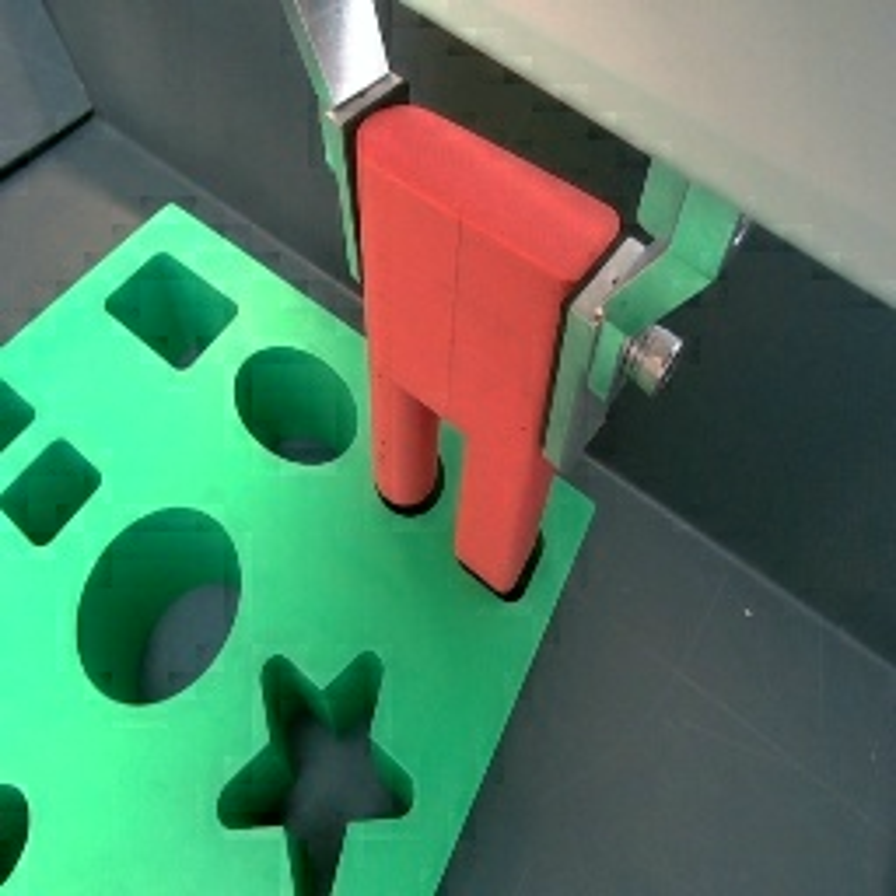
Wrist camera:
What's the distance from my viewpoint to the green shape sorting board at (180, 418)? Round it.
Around 8 inches.

